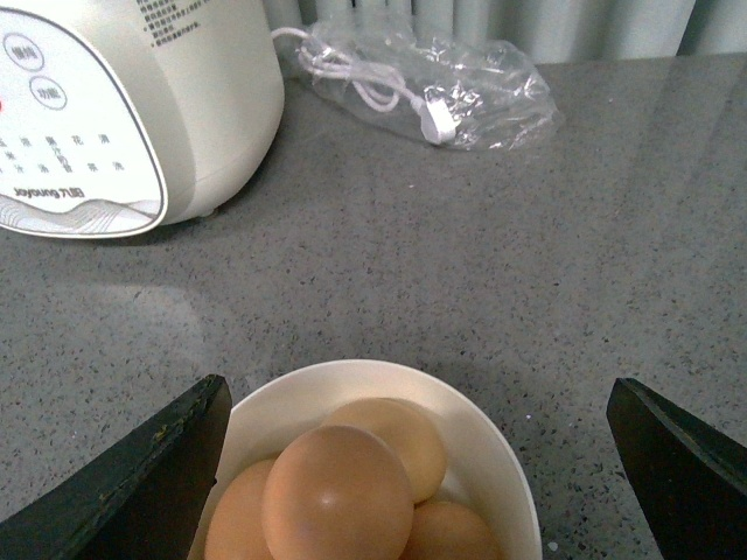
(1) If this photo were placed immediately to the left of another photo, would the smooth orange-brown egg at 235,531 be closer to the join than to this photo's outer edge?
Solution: no
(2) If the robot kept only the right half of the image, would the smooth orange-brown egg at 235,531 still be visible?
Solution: no
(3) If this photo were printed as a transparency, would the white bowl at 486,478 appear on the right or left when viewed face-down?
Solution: left
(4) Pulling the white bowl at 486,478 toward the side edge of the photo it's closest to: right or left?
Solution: right
